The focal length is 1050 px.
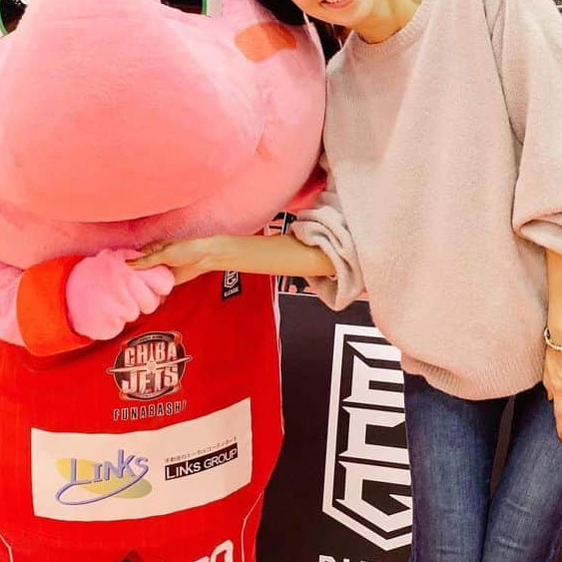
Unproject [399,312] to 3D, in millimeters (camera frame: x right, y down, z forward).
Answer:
(174, 47, 1535)

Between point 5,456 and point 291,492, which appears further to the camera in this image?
point 291,492

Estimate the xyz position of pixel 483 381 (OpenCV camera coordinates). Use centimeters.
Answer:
(29, 14, 149)

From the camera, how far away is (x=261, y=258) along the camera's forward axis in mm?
1575

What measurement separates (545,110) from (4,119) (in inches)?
27.6

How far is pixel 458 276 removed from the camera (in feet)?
4.81

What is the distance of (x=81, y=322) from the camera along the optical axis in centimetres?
156

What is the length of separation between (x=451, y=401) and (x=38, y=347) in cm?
63

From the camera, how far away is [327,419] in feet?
7.95

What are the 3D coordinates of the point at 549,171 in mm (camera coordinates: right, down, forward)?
(355, -145, 1391)

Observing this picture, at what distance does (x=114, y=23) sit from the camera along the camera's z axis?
1.30 meters

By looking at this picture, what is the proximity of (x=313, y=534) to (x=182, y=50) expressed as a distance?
4.62 ft

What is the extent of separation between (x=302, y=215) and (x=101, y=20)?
1.57 ft

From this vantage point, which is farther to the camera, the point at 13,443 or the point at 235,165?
the point at 13,443

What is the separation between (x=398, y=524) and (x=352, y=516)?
0.35ft

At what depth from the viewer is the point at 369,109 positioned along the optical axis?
61.7 inches

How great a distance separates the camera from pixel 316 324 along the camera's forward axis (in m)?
2.44

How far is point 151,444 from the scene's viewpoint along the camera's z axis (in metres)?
1.76

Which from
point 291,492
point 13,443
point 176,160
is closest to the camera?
point 176,160

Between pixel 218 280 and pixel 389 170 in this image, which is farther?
pixel 218 280

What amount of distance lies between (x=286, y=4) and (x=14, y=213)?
0.51m

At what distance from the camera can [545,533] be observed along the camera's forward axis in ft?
4.94

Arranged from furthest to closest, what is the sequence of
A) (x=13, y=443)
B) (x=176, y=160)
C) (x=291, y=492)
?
(x=291, y=492), (x=13, y=443), (x=176, y=160)
